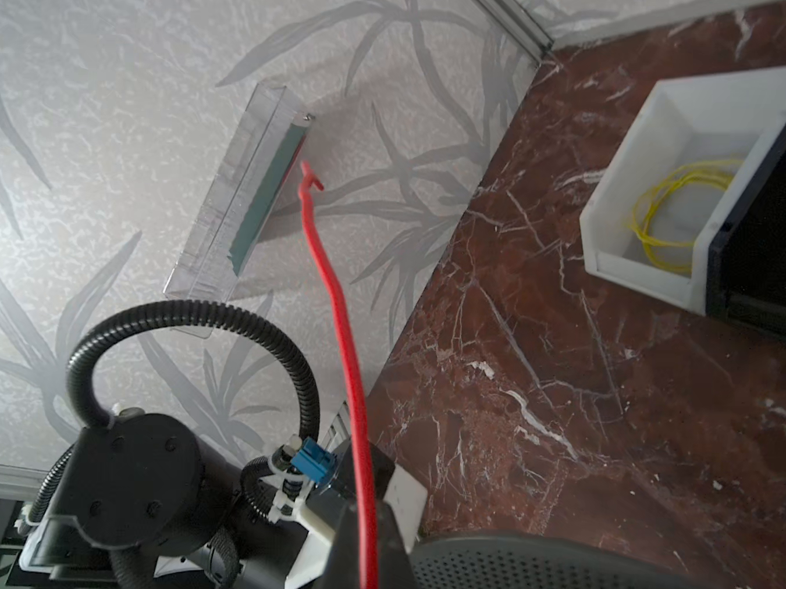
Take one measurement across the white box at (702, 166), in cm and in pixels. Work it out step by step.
Actual span ~ 12.1 cm
Opposite edges: (628, 132), (745, 187)
Apparent span = sqrt((745 - 628)**2 + (187 - 132)**2) = 129 px
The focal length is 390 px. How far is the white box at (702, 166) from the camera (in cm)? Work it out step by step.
Depth = focal length * actual span / apparent span = 390 * 12.1 / 129 = 36.6 cm
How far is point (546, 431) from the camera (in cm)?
45.3
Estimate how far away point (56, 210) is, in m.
0.568
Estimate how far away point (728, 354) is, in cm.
33.8
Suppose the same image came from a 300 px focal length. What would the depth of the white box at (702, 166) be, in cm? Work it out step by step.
Depth = focal length * actual span / apparent span = 300 * 12.1 / 129 = 28.1 cm
